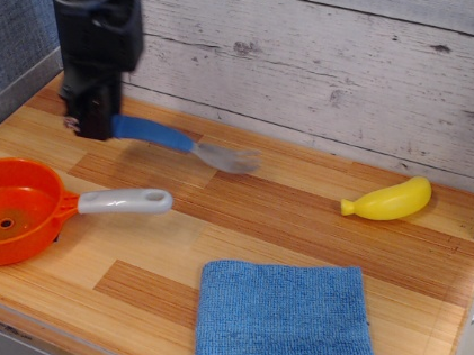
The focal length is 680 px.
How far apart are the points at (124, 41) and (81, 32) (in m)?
0.028
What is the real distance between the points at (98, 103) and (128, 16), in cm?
6.6
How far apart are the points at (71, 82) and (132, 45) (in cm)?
4.6
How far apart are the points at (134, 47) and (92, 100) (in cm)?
4.7
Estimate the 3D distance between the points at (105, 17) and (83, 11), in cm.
1.4
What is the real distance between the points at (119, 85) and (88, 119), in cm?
3.7
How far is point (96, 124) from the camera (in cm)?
48.8
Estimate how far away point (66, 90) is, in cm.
43.2
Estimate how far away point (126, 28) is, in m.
0.429
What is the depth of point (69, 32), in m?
0.439
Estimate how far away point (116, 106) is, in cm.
51.5
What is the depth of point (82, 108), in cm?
45.2
